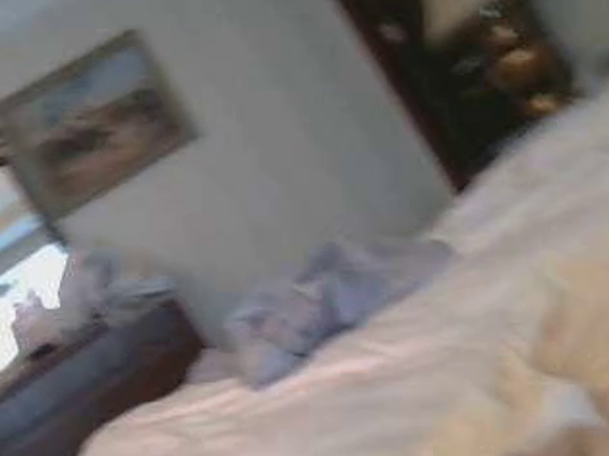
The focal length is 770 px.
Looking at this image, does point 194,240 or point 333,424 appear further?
point 194,240

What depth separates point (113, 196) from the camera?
3611mm

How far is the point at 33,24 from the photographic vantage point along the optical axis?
363.5 cm

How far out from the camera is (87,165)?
3595 mm

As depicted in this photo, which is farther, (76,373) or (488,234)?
(76,373)

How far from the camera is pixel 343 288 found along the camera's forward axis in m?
1.19

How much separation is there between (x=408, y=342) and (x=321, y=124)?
10.448 ft

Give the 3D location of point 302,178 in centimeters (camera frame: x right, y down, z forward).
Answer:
(-1.6, -23.8, 389.1)

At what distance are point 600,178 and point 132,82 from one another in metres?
2.98

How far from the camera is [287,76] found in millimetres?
3955

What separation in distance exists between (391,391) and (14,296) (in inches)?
119.02

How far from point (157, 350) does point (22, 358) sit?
57.8cm

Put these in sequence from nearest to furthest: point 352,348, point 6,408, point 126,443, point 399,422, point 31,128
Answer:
1. point 399,422
2. point 352,348
3. point 126,443
4. point 6,408
5. point 31,128

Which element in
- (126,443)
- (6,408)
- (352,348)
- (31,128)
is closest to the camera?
(352,348)

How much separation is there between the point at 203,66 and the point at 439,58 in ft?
3.80

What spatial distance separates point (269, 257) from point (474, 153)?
114.3 cm

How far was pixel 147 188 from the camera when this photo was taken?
12.026 feet

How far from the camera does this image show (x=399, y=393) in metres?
0.68

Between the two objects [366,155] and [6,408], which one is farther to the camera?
[366,155]

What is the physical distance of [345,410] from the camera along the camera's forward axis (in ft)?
2.34

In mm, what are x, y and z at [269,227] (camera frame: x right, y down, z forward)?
(-176, 1, 3803)

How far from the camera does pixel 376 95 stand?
4073 millimetres

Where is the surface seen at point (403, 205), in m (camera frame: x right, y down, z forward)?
(0.495, -0.103, 4.015)
